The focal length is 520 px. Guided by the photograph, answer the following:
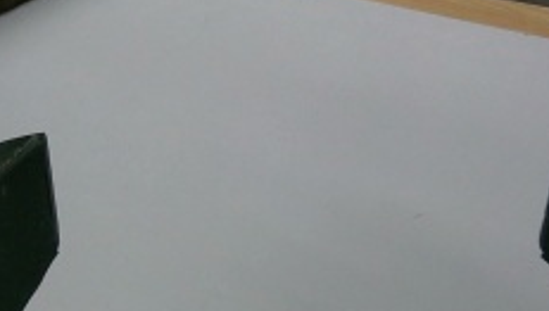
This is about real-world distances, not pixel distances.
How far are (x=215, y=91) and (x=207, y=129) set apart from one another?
0.04 metres

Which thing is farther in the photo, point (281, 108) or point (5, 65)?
point (5, 65)

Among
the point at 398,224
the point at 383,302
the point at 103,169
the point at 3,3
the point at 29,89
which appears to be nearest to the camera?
the point at 383,302

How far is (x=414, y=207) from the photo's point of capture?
28.6 cm

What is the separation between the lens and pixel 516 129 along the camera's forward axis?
0.33 metres

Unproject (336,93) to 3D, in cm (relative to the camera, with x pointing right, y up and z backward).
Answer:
(4.3, 4.4, -36.3)

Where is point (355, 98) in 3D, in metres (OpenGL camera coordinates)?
(0.055, 0.040, -0.358)

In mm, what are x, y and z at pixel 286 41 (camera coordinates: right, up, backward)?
(9, 94, -418)

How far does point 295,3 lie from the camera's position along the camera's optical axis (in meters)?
0.47

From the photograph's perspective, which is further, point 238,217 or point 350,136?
point 350,136

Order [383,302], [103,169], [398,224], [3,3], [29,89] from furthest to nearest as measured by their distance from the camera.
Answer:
1. [3,3]
2. [29,89]
3. [103,169]
4. [398,224]
5. [383,302]

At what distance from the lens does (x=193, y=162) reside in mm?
318

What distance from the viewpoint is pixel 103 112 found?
0.36 m

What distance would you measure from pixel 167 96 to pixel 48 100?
0.09 meters

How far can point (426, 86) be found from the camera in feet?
1.20

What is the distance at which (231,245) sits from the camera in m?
0.27

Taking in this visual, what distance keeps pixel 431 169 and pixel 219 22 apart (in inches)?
9.19

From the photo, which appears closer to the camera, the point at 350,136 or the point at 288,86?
the point at 350,136

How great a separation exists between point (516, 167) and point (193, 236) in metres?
0.19

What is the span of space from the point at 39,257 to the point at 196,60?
331 mm

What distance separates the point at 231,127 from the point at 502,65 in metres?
0.20

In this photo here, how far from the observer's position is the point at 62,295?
9.94 inches

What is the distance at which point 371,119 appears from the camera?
0.34 meters
